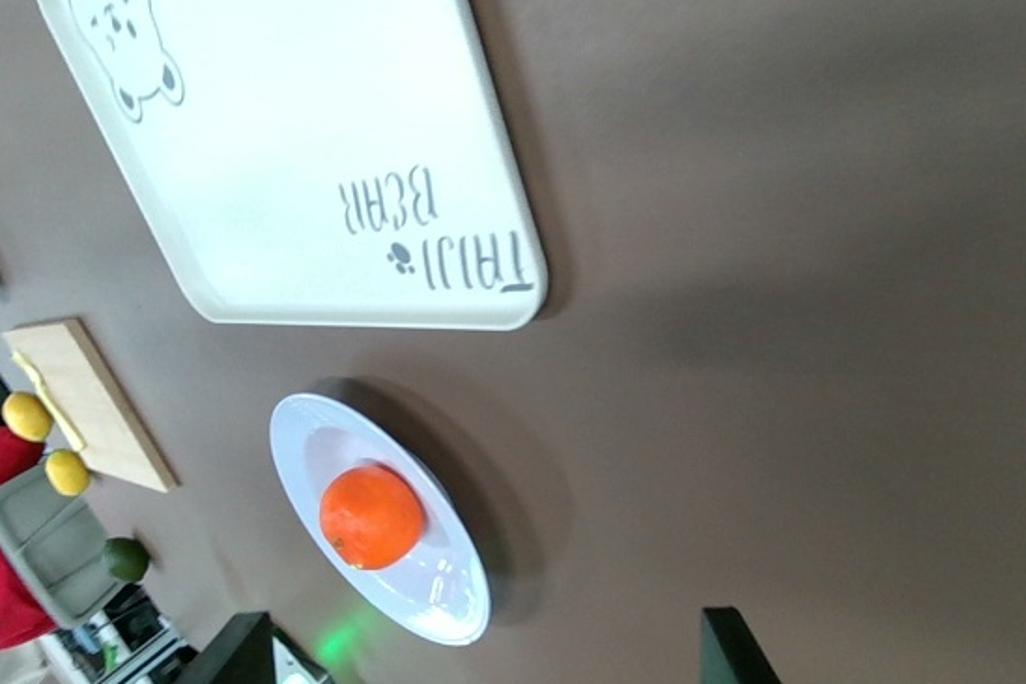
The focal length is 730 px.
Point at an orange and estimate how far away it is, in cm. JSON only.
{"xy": [372, 516], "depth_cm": 48.7}
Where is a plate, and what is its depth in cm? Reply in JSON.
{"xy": [434, 595], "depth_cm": 54.5}
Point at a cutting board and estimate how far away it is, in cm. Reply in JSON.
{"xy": [86, 391], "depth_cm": 91.1}
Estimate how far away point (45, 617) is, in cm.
190.6
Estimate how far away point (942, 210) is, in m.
0.228
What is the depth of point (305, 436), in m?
0.535
